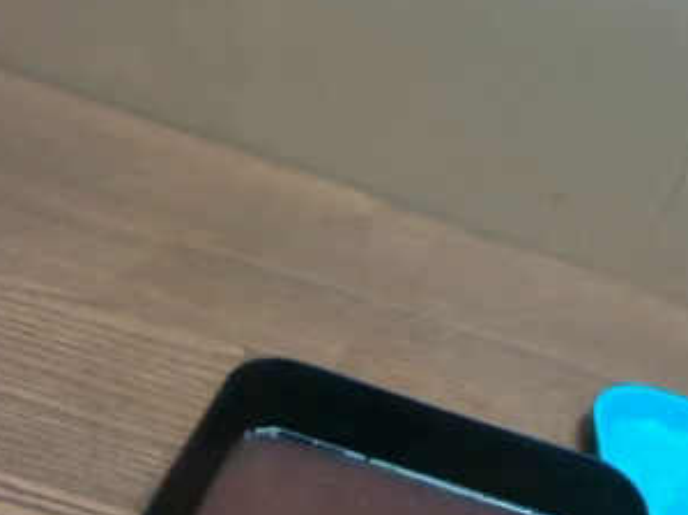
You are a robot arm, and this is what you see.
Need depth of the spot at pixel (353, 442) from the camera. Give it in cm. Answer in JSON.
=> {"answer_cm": 33.9}
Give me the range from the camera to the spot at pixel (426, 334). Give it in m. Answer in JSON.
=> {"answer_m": 0.457}
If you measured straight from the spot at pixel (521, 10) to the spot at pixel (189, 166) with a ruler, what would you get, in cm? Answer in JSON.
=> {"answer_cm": 26.0}
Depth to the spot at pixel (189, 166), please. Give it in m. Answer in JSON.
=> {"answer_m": 0.569}
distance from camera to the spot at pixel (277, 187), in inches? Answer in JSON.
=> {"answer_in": 22.7}
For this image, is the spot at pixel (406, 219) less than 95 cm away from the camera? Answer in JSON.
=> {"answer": true}
